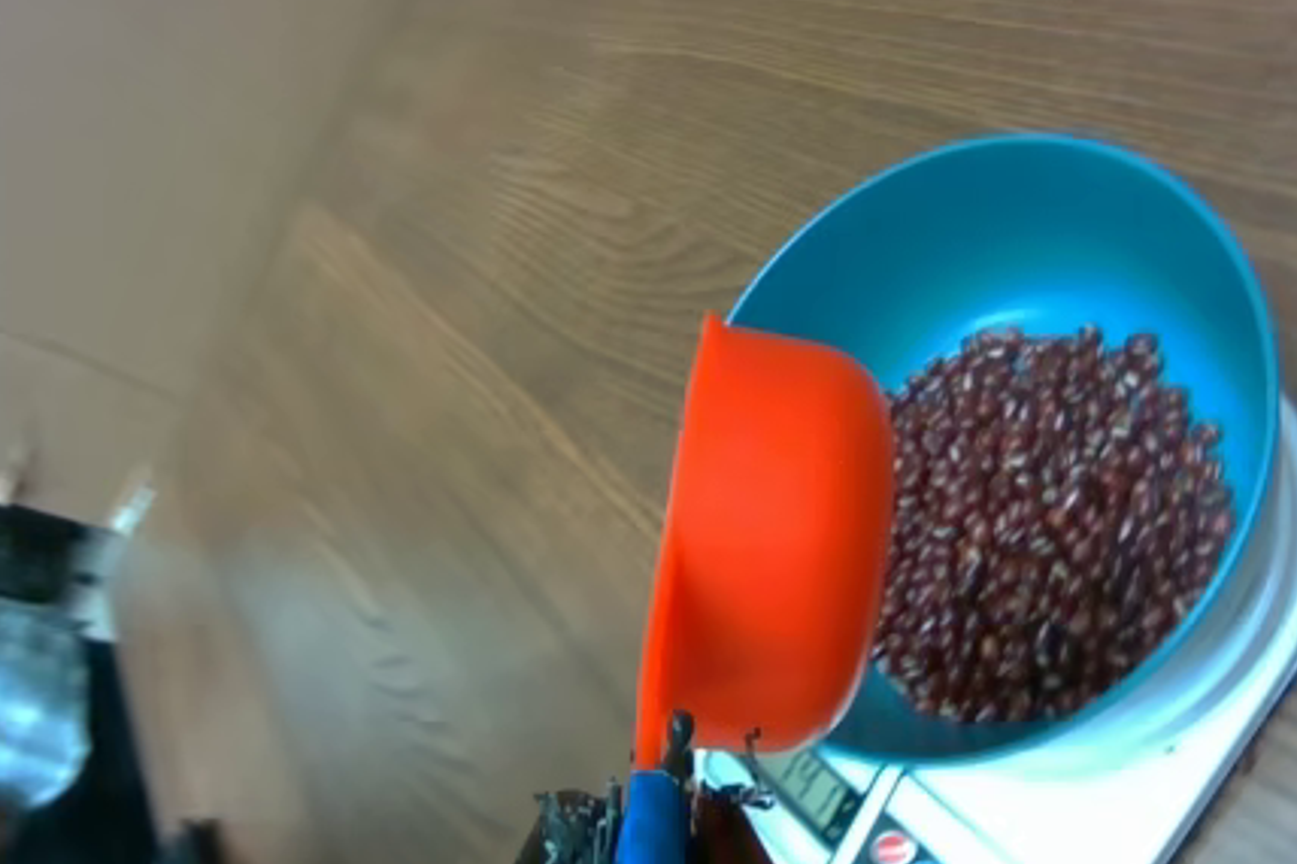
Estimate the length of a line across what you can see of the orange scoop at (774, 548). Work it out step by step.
True span: about 5.5 cm
Endpoints: (741, 748), (808, 344)
Apparent span = sqrt((808 - 741)^2 + (748 - 344)^2) = 410 px
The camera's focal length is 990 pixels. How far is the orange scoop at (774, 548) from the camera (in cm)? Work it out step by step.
Distance from the camera = focal length * true span / apparent span = 990 * 5.5 / 410 = 13.3 cm
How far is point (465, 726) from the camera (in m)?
0.505
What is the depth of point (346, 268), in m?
0.778
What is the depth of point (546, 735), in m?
0.462
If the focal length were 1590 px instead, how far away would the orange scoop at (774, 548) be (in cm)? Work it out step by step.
Distance from the camera = focal length * true span / apparent span = 1590 * 5.5 / 410 = 21.3 cm
